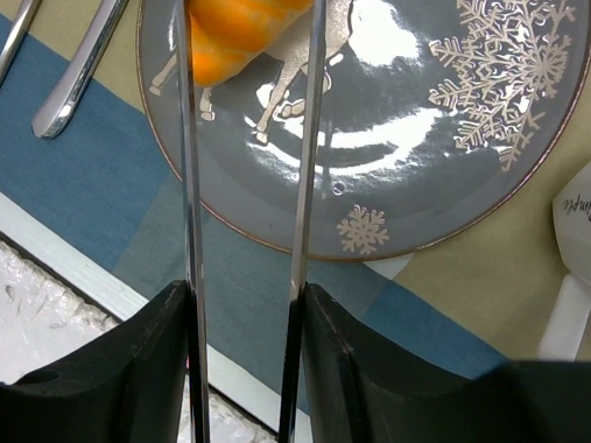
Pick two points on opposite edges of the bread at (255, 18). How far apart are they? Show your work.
True size ≈ 4.7 cm
Edges: (190, 18), (297, 18)
Size in pixels = 297 - 190 = 107 px
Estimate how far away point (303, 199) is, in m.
0.24
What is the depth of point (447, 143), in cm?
22.4
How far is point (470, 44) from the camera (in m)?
0.22
